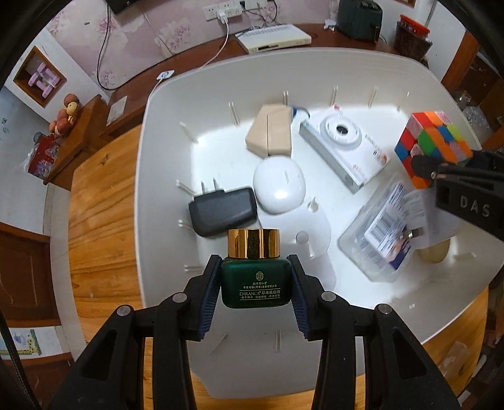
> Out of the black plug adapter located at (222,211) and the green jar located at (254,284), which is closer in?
The green jar.
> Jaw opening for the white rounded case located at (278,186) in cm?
About 4.5 centimeters.
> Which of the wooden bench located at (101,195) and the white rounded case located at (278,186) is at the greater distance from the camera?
The wooden bench.
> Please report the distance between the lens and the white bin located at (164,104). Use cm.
About 14.2 centimeters.
